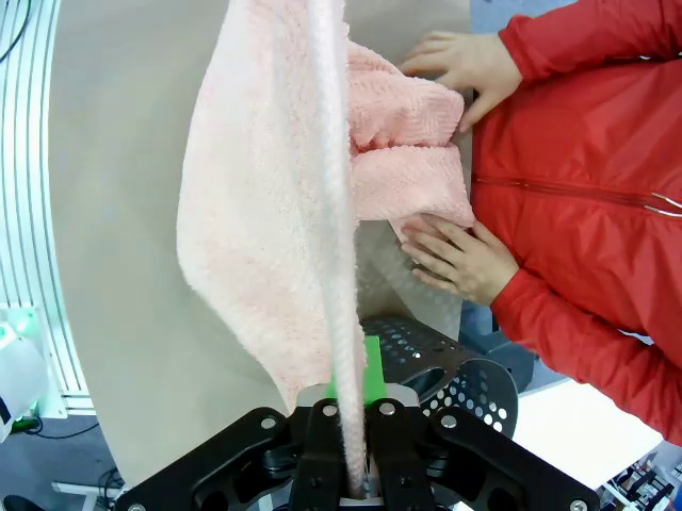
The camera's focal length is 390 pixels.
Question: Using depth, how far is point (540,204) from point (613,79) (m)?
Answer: Approximately 0.184 m

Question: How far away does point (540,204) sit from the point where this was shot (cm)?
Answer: Approximately 42.8 cm

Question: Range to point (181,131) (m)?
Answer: Approximately 0.433 m

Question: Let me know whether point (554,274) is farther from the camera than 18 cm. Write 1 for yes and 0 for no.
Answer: 1

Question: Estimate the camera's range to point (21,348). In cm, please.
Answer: Approximately 52.1 cm

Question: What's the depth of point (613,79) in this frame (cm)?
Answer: Approximately 32.8 cm

